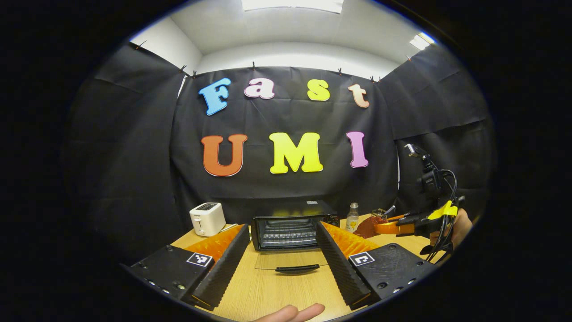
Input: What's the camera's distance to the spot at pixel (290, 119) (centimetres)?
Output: Depth: 90.2 cm.
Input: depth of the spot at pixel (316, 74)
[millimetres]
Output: 947 mm from the camera.
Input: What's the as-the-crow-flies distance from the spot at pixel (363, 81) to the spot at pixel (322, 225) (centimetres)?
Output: Looks like 146.2 cm.
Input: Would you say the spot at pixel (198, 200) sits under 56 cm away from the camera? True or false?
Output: false
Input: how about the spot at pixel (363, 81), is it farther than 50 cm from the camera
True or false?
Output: true
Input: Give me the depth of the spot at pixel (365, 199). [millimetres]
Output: That's 878 mm.
